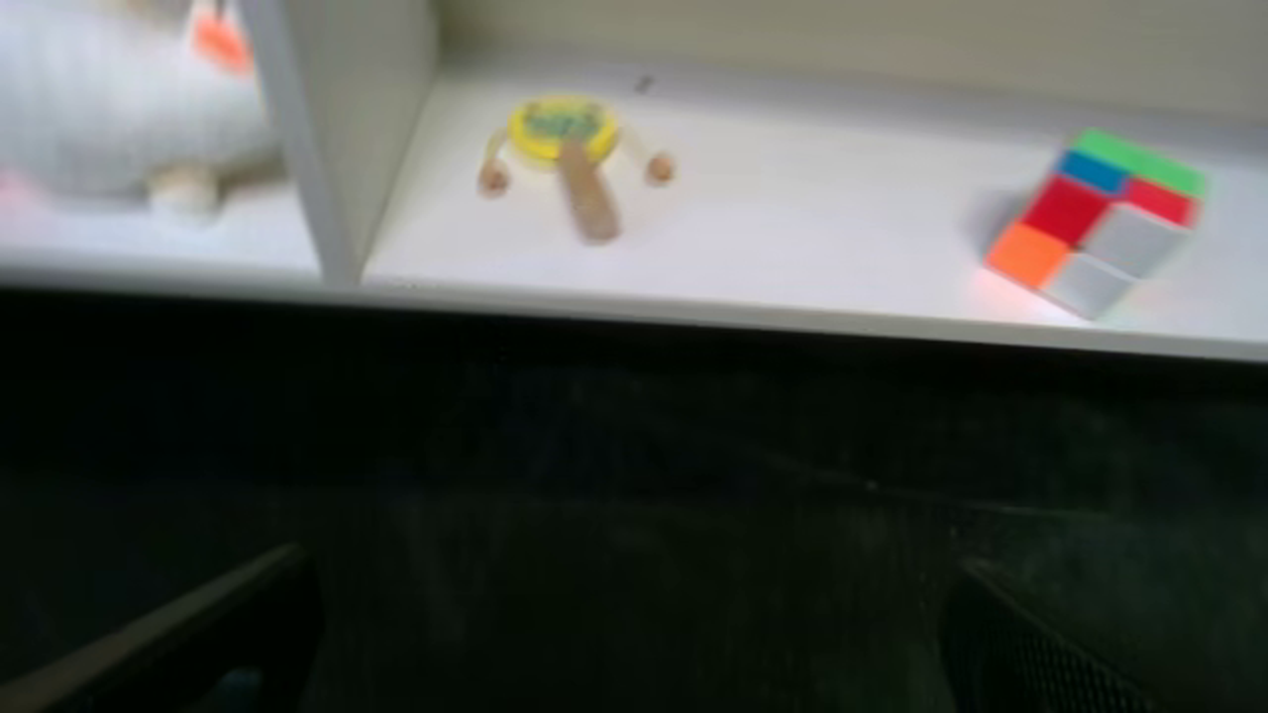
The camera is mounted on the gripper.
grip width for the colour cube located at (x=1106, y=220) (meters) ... 0.051
